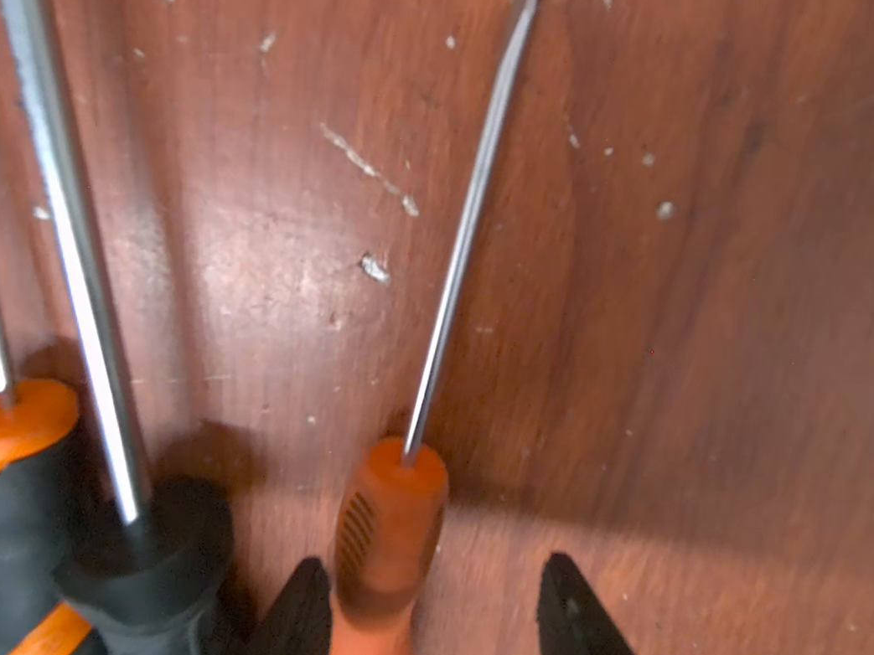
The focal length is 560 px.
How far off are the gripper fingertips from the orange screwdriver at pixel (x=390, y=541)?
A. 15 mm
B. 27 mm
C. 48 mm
A
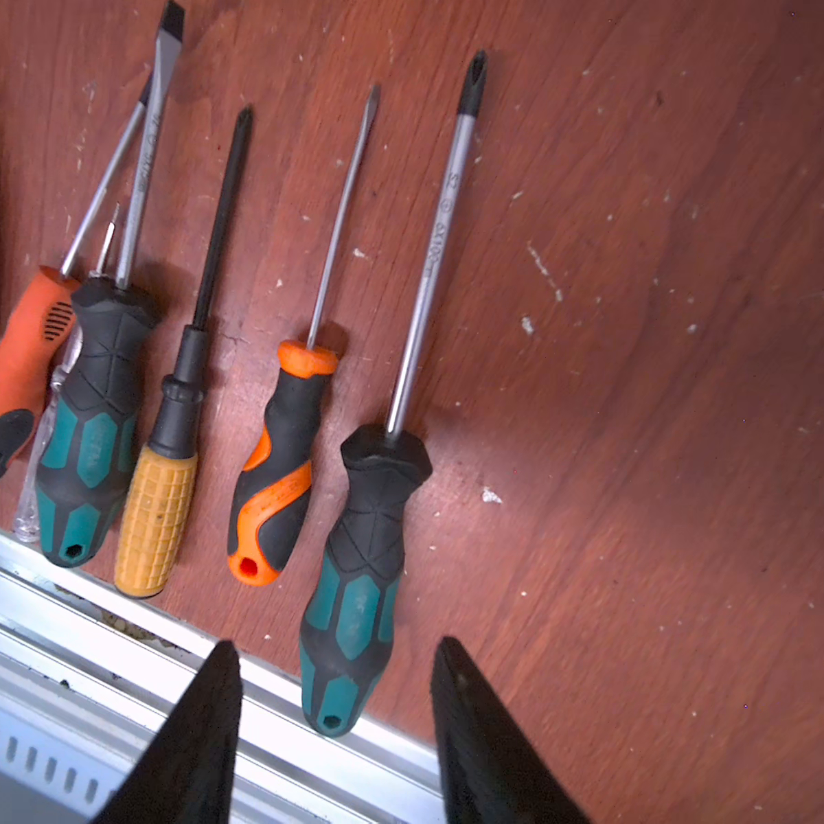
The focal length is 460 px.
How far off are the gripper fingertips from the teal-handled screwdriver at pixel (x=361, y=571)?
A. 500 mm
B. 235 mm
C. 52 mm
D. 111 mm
C
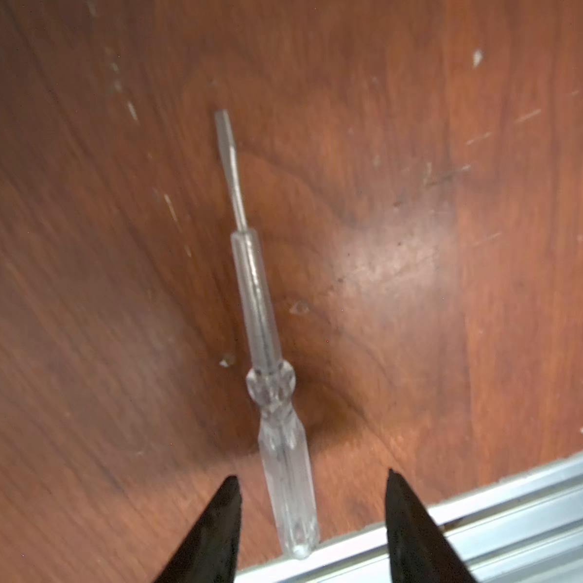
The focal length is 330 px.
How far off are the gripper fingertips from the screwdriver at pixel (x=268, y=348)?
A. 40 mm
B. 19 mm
A
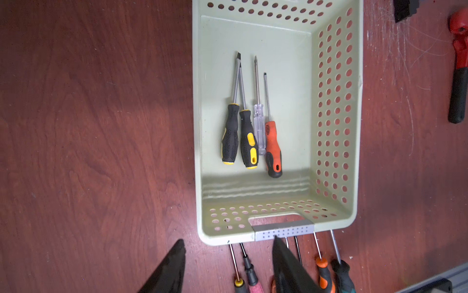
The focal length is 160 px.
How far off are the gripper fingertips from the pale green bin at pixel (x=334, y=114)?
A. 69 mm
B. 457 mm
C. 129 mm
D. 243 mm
D
